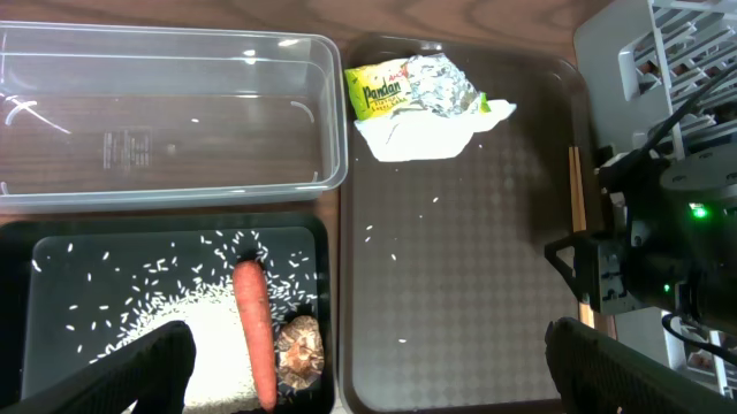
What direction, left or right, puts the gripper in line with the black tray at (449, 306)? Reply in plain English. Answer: Relative to my fingers, the black tray at (449, 306) is on my right.
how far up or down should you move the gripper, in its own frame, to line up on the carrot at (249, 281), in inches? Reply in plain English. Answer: The up/down offset of the carrot at (249, 281) from the tool axis, in the tool frame, is 5.2 inches down.
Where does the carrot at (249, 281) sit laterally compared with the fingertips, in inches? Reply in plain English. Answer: Measured left/right from the fingertips, the carrot at (249, 281) sits 4.2 inches to the left.
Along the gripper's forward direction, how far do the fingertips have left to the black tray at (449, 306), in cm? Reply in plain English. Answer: Ignoring sideways offset, the black tray at (449, 306) is ahead of the fingertips along the tool axis by 23.3 centimetres.
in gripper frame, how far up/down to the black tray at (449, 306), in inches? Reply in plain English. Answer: The gripper's vertical error to the black tray at (449, 306), expressed in its own frame, is 7.5 inches down.
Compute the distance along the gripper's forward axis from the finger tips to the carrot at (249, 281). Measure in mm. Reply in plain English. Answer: The approach depth from the fingertips to the carrot at (249, 281) is about 197 millimetres.
